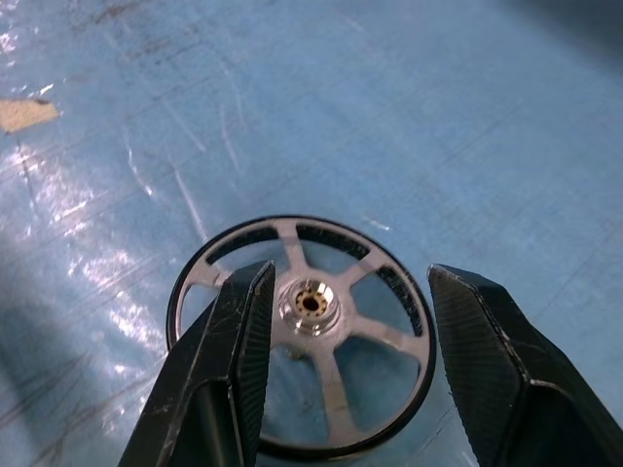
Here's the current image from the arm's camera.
Prompt: What depth would a depth sensor at the camera report for the surface at [116, 122]? Round it.
Response: Around 18 cm.

Prompt: Report the depth value at the surface at [17, 357]. Round it.
Response: Around 13 cm.

Prompt: the depth at the surface at [377, 243]? Round it.
Response: Around 15 cm.

Prompt: Work out how far the surface at [297, 345] is from the camera's viewpoint. Round it.
Response: Around 11 cm.

Prompt: Give me the depth of the surface at [161, 27]. Round it.
Response: Around 21 cm.

Prompt: What's the depth to the surface at [282, 170]? Round it.
Response: Around 18 cm.

Prompt: Judging from the image, how far is the surface at [377, 243] from the surface at [17, 357]? Round it.
Response: Around 13 cm.

